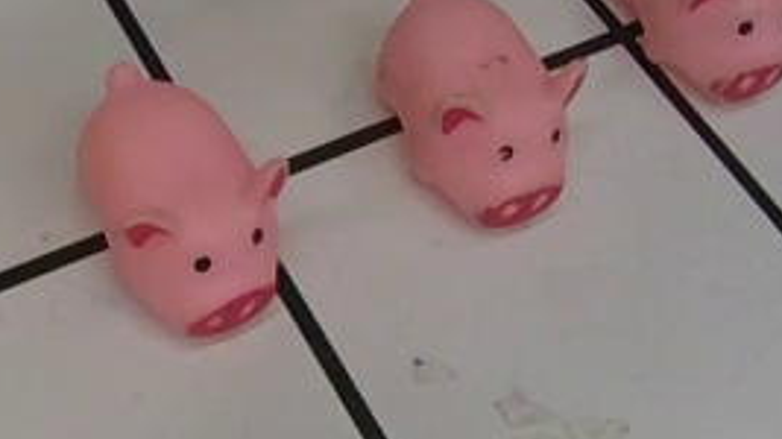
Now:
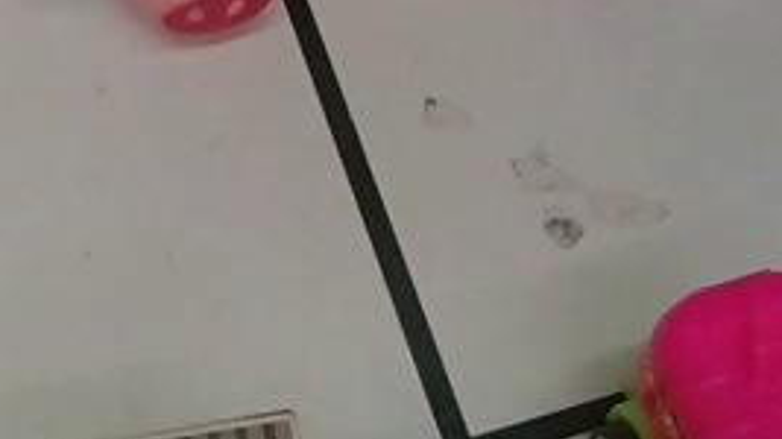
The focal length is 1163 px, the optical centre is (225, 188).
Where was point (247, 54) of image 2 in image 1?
[258, 344]
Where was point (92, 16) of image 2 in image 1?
[116, 330]
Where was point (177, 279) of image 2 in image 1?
out of view
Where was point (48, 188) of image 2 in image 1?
out of view
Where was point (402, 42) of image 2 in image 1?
[383, 313]
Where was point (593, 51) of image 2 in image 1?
[538, 297]
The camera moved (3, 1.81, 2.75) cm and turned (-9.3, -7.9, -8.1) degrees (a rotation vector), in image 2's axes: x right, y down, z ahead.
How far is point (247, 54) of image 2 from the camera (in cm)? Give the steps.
In image 1: (258, 344)
Lens distortion: small
Corrected for the turn = (258, 344) rotated by (9.3, 7.9, 8.1) degrees = (410, 170)
Disparity in x = 410 − 247 = 163 px
Pixels from centre = 410 − 225 = 185 px
Depth = (focal length × move right − pixels from centre × move ahead) ÷ disparity = (1163 × 3 − 185 × 2.75) ÷ 163 = (3489 − 508.75) ÷ 163 = 2980.25 ÷ 163 = 18.3 cm
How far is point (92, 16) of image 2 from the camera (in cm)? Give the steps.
In image 1: (116, 330)
Lens distortion: small
Corrected for the turn = (116, 330) rotated by (9.3, 7.9, 8.1) degrees = (271, 135)
Disparity in x = 271 − 92 = 179 px
Pixels from centre = 271 − 225 = 46 px
Depth = (focal length × move right − pixels from centre × move ahead) ÷ disparity = (1163 × 3 − 46 × 2.75) ÷ 179 = (3489 − 126.5) ÷ 179 = 3362.5 ÷ 179 = 18.8 cm
